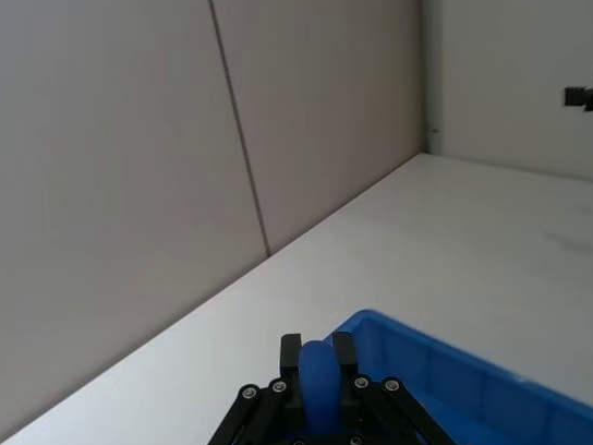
From the camera's viewpoint, the farther of the point at (241, 422) and the point at (449, 218) is the point at (449, 218).
The point at (366, 200) has a depth from the camera of seventy-five centimetres.
From the look of it, the point at (44, 12) is thirty-seven centimetres from the camera.
distance from the point at (176, 308) to the point at (241, 422) is roughly forty-three centimetres
